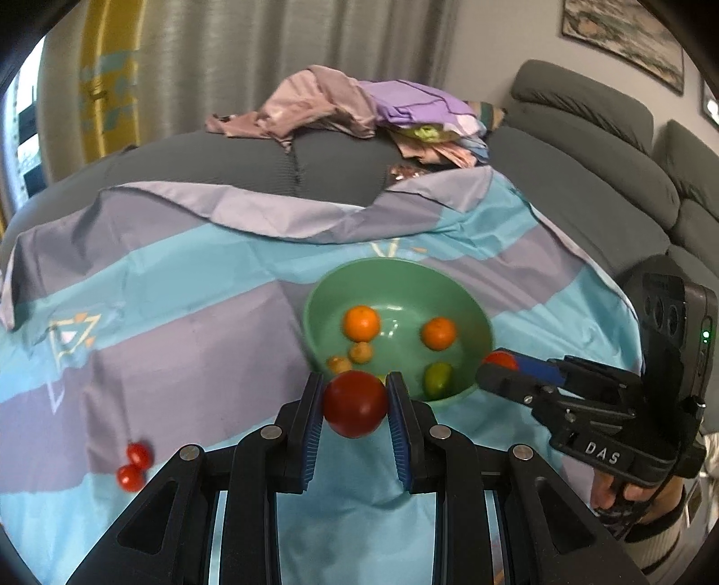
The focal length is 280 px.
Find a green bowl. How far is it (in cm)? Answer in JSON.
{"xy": [408, 293], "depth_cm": 37.0}
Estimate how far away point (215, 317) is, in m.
0.315
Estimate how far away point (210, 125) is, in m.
0.447
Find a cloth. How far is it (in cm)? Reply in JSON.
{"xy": [320, 96], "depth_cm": 45.5}
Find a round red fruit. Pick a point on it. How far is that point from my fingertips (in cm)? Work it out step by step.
Where the fingertips would meet: at (357, 380), depth ≈ 13.1 cm
Round red fruit: at (355, 403), depth ≈ 10.3 cm
Forward = object depth − fingertip depth = 10.3 − 13.1 = -2.8 cm
Right of the fingertips ≈ -0.1 cm
Down from the fingertips ≈ 0.2 cm
Distance = √(forward² + right² + down²) = √((-2.8)² + (-0.1)² + 0.2²) = 2.8 cm
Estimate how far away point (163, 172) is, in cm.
37.9
